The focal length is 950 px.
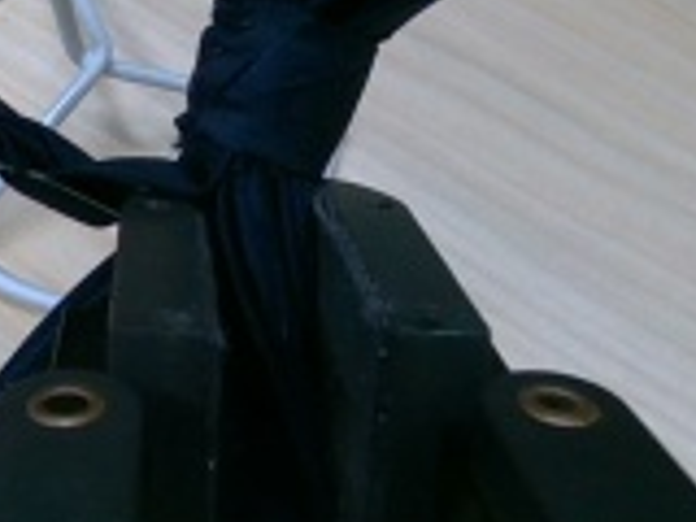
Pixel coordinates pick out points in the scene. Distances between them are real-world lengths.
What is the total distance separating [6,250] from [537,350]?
154mm

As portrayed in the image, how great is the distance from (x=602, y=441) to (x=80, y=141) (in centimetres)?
24.1

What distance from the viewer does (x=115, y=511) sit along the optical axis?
6.0 cm

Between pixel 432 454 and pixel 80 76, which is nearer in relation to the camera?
pixel 432 454

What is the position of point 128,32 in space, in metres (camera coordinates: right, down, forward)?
(-0.072, -0.076, 0.302)

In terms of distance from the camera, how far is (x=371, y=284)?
83mm

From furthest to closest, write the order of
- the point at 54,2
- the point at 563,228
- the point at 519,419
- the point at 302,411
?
the point at 563,228, the point at 54,2, the point at 302,411, the point at 519,419

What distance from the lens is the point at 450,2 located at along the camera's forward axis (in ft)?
1.040

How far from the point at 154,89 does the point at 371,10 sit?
0.210 meters

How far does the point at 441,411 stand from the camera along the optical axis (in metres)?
0.079

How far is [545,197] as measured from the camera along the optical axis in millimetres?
293

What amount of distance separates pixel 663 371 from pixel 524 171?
2.66 inches

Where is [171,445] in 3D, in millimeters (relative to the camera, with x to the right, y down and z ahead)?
(-14, 15, 76)

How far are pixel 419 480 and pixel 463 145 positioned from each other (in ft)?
0.737

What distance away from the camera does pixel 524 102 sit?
1.000 feet

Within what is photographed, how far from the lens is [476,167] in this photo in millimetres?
295

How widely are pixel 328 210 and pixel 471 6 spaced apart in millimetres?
236

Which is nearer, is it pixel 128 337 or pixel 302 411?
pixel 128 337

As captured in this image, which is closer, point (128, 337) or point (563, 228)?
point (128, 337)

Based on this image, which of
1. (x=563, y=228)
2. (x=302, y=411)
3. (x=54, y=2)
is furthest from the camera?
(x=563, y=228)

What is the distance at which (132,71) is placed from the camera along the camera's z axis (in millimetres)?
275

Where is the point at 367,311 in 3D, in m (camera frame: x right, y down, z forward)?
(0.001, 0.004, 0.081)

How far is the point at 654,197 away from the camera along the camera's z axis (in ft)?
0.972
